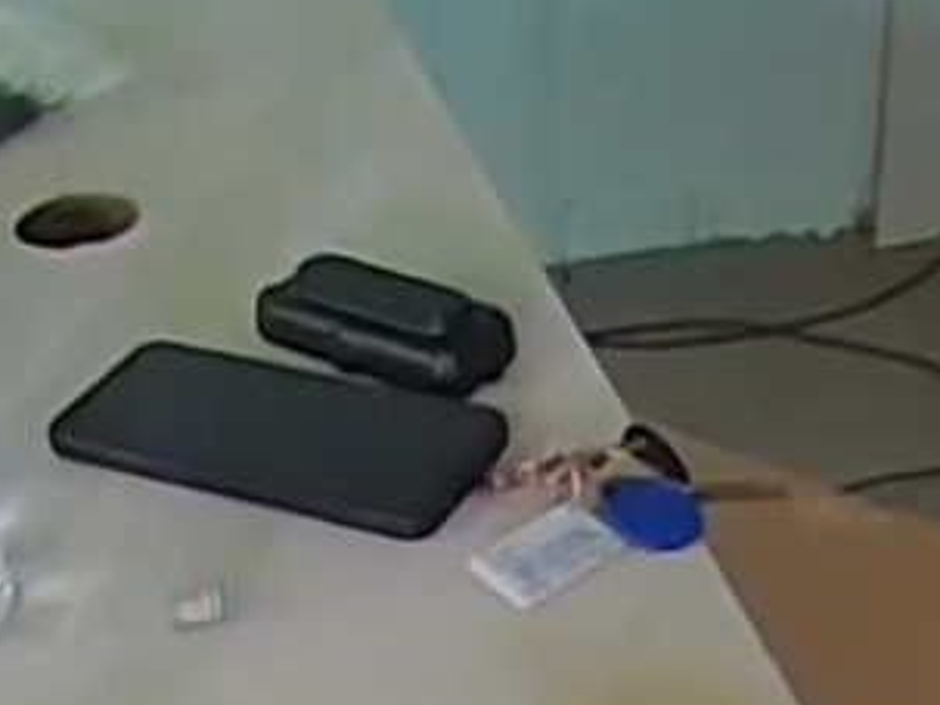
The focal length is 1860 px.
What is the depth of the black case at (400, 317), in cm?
73.6
